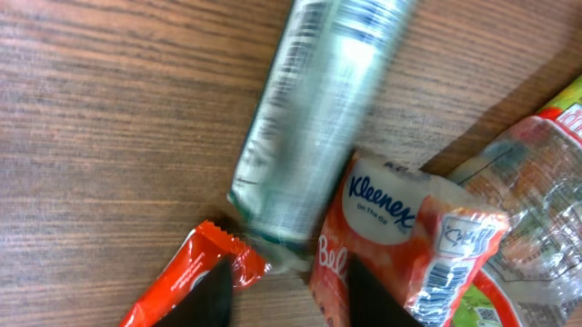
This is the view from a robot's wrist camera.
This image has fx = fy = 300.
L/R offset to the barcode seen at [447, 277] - Right 48 mm.
